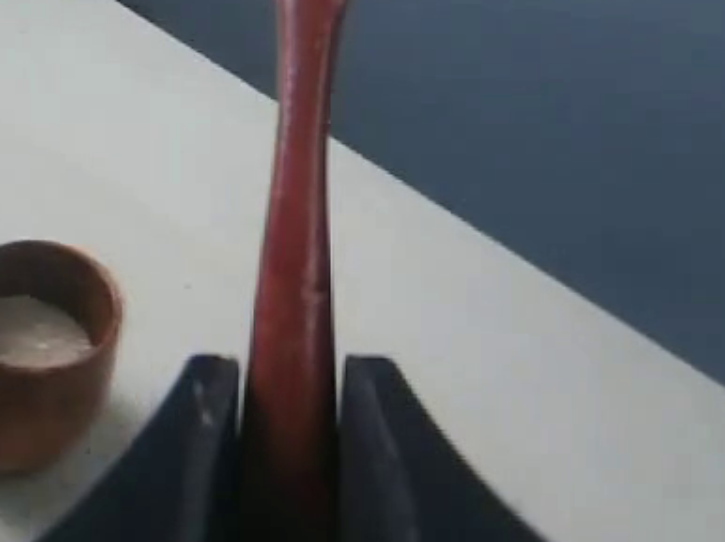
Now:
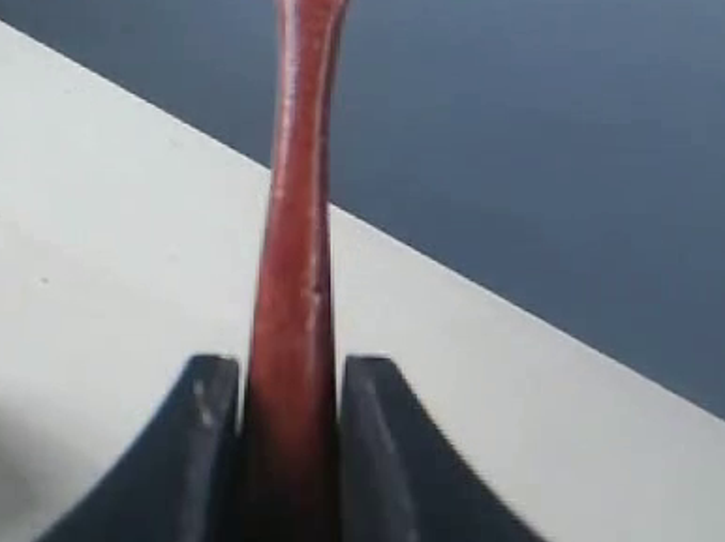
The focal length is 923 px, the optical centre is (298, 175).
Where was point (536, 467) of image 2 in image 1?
[678, 515]
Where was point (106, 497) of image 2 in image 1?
on the gripper
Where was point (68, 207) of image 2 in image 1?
[212, 213]
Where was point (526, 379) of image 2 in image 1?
[671, 420]
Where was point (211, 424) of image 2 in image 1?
on the gripper
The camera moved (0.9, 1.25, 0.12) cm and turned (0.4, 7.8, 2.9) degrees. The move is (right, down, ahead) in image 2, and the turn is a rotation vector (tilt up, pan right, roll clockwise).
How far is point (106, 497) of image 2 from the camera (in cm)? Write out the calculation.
Same point in image 1: it moves with the camera, so can't triangulate
Depth by eye: about 8.2 cm
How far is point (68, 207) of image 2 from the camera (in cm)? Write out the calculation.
Same point in image 1: (212, 213)
Lens distortion: small
Corrected for the turn = (212, 213) rotated by (-0.4, -7.8, -2.9) degrees = (85, 228)
Disparity in y = 228 - 207 = 21 px
Pixels from centre = 228 - 175 = 53 px
Depth = (focal length * move down - pixels from centre * move ahead) / disparity = (923 * 1.25 - 53 * 0.12) / 21 = (1153.75 - 6.36) / 21 = 1147.39 / 21 = 54.6 cm
